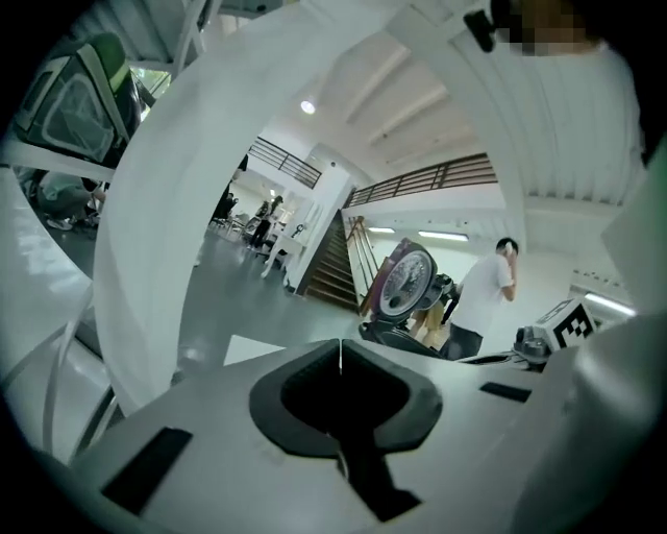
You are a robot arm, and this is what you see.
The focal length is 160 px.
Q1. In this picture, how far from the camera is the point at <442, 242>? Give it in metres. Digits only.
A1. 3.32

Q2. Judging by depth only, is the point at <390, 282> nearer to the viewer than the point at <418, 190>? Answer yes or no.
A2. yes

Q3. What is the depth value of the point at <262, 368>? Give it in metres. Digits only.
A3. 0.06

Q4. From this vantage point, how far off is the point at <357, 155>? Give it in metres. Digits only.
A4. 5.33

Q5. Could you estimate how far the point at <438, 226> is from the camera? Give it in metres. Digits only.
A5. 3.19

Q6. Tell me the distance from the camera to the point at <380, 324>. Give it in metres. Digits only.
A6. 0.48

